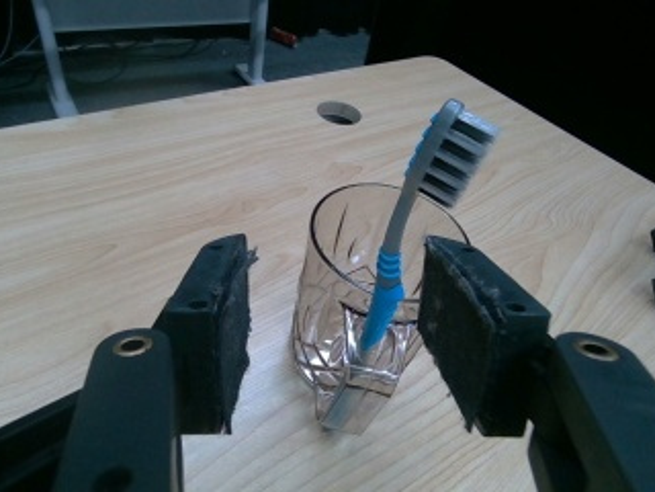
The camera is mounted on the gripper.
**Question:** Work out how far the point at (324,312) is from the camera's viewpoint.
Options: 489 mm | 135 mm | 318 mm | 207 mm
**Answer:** 207 mm

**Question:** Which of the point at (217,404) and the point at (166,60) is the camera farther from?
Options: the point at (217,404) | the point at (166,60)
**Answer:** the point at (166,60)

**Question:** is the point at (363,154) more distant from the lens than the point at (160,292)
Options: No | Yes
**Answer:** Yes

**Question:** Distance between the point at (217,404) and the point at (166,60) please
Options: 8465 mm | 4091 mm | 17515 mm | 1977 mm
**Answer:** 1977 mm

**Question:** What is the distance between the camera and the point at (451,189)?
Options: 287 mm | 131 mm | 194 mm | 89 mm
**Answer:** 131 mm

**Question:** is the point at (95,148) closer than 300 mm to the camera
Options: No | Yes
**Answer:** No

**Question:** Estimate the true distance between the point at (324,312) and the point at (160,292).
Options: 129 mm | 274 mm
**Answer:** 129 mm

